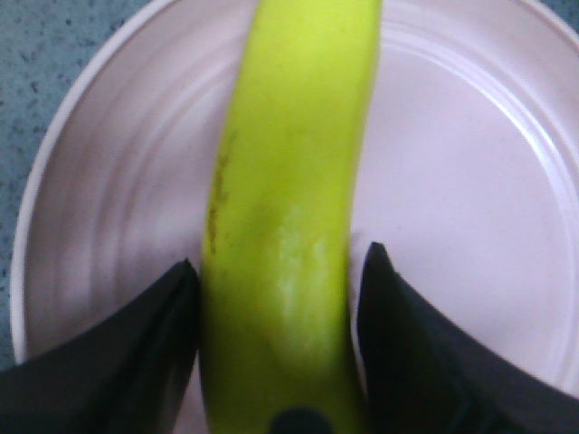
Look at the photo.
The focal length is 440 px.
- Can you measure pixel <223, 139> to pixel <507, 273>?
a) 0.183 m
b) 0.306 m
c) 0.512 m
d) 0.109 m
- d
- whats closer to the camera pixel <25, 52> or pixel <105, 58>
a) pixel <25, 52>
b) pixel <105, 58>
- b
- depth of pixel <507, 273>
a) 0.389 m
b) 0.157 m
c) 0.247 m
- b
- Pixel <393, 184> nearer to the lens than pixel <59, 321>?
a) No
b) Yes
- a
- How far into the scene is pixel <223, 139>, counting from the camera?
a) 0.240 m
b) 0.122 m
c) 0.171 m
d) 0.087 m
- b
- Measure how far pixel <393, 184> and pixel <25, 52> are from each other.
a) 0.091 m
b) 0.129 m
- b
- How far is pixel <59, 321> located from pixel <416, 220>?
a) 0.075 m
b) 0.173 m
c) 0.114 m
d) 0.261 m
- c
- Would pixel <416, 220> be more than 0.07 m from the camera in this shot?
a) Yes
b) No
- a
